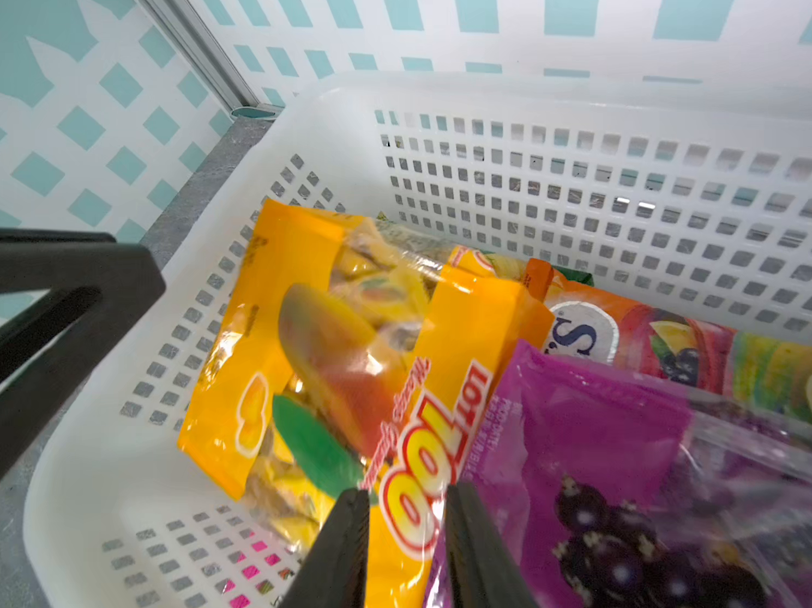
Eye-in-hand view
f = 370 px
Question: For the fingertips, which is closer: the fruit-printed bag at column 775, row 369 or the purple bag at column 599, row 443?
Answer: The purple bag.

